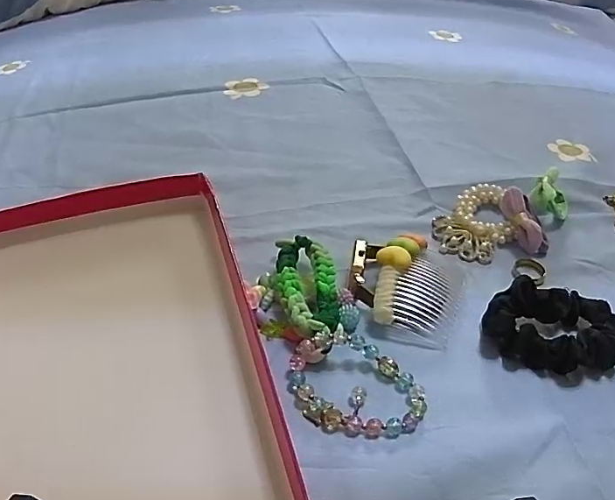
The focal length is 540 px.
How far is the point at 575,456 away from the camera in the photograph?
0.756ft

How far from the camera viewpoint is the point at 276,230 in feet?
1.211

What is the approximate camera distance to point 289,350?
0.285 m

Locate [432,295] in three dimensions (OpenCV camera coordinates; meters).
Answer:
(0.074, 0.025, 0.313)

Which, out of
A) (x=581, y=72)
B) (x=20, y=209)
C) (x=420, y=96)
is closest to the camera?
(x=20, y=209)

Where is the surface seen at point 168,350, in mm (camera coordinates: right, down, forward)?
(-75, 53, 280)

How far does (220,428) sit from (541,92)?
1.822 feet

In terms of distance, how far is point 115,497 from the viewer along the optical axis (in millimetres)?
209

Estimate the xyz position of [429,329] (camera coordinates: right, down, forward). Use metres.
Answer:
(0.069, 0.044, 0.300)

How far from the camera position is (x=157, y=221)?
1.216 feet

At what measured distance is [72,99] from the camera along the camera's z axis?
53.6 cm

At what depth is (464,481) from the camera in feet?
0.730

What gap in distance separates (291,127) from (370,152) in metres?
0.078

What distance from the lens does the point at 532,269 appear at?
0.351 metres

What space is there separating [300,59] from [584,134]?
0.328 m

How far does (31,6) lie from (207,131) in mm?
569

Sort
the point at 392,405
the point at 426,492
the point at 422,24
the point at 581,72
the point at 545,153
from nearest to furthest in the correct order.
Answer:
1. the point at 426,492
2. the point at 392,405
3. the point at 545,153
4. the point at 581,72
5. the point at 422,24

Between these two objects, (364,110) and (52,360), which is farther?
(364,110)

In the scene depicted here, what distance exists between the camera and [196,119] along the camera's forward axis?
0.494m

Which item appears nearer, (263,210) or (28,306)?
(28,306)

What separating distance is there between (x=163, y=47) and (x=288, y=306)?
495 mm

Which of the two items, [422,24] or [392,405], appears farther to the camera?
[422,24]

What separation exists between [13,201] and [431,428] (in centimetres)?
35.9
